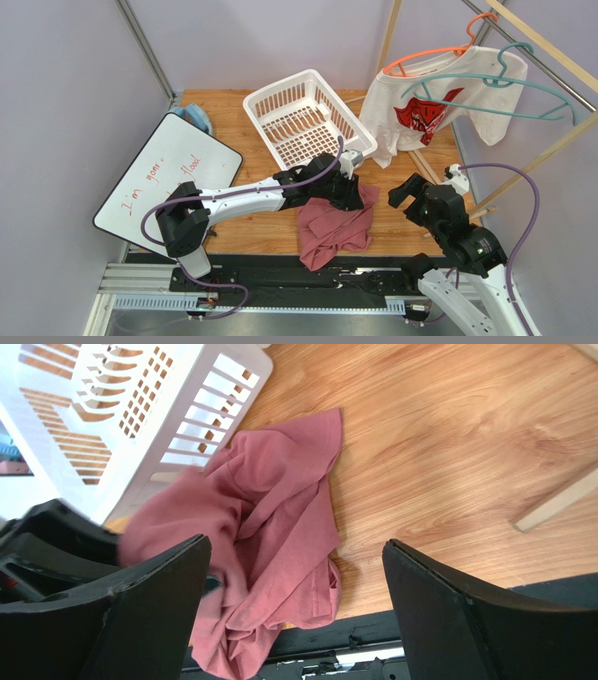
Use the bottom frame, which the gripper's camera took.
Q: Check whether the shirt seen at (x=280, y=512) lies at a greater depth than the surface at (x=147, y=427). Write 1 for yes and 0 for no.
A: 1
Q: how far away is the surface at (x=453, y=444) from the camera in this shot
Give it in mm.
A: About 294mm.
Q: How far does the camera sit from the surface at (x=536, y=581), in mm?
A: About 266mm.
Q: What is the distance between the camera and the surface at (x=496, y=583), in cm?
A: About 27.9cm.
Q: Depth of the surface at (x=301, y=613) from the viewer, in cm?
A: About 32.2cm.
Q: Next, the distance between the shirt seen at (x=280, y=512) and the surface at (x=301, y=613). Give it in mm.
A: About 112mm.
